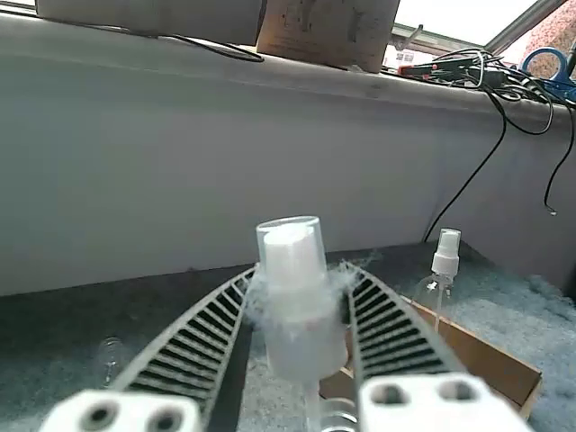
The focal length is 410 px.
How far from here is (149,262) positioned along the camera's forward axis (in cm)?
49.1

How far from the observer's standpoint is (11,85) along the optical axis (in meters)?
0.36

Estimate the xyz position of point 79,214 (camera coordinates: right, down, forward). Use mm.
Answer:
(-219, -1, 429)

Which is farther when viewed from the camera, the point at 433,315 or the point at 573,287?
the point at 573,287

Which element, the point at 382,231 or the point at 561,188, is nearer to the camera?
the point at 382,231

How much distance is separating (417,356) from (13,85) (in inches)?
16.06

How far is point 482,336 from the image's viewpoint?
0.51 meters

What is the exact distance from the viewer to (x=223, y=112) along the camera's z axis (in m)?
0.47

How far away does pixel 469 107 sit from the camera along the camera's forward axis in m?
0.66

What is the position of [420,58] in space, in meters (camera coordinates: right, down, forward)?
(0.475, -0.564, 1.462)

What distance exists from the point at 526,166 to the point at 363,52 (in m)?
0.48

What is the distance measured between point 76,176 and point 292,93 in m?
0.26

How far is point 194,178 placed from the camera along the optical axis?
1.569 ft

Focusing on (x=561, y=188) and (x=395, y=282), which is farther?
(x=561, y=188)

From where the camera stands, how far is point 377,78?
0.54 meters

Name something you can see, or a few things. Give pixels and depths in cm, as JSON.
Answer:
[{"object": "grey wall", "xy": [180, 161], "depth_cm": 46.2}]

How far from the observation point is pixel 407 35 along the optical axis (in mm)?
1381

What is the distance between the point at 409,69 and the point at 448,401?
661mm
